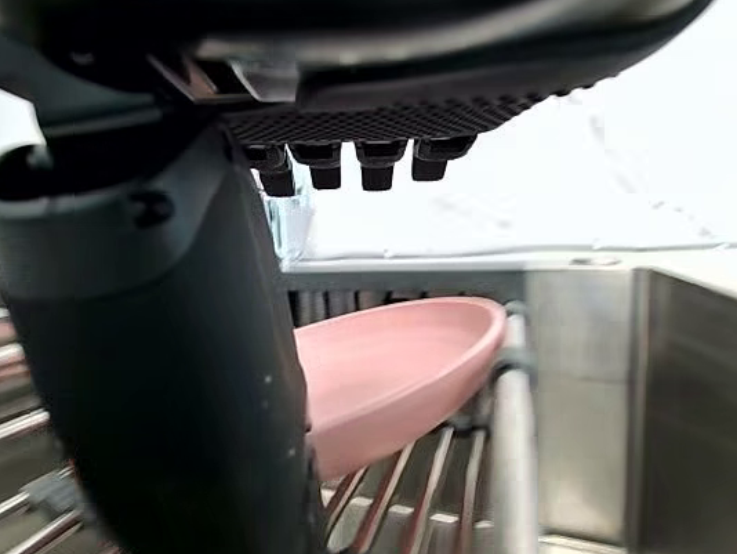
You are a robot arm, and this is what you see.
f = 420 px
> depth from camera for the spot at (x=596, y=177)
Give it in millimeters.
Depth: 422 mm.
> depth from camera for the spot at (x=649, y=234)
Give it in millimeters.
Depth: 412 mm.
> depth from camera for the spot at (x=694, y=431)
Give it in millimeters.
Depth: 205 mm.
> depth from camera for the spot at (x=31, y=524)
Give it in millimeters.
Depth: 163 mm.
